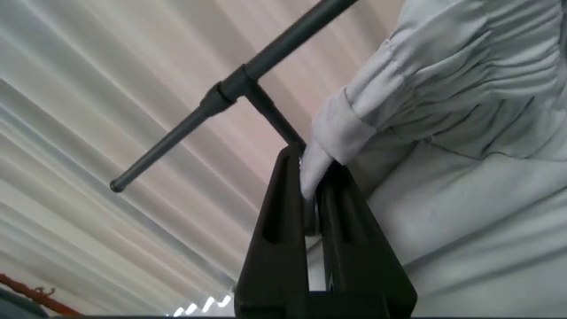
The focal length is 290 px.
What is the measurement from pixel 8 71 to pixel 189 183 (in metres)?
0.85

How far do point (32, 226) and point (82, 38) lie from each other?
122.4 centimetres

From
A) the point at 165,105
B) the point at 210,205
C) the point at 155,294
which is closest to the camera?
the point at 165,105

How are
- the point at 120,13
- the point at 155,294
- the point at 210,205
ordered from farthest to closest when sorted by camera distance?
the point at 155,294 → the point at 210,205 → the point at 120,13

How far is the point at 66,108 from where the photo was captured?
1.25 m

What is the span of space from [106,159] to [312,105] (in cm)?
103.7

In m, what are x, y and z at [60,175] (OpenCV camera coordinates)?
(-1.074, 0.071, 1.373)

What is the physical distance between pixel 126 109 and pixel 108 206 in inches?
23.18

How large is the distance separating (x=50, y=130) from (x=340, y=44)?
131.7cm

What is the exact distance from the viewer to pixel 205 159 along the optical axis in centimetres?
136.3

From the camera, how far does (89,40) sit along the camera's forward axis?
43.12 inches

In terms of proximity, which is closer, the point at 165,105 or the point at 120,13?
the point at 120,13

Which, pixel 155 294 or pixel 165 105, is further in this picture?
pixel 155 294

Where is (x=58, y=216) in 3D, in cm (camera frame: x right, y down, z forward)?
(-124.8, 30.8, 157.6)

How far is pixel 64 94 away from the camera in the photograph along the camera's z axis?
1.21m

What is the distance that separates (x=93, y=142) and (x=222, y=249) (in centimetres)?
90.4

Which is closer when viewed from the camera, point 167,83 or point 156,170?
point 167,83

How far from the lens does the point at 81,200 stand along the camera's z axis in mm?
1498

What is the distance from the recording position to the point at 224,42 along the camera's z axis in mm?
1050

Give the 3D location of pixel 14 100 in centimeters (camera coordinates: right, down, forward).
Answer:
(-112.1, -25.4, 118.5)

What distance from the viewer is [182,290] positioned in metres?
2.00

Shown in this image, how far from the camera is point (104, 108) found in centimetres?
125.5

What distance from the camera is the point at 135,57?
112.6 centimetres
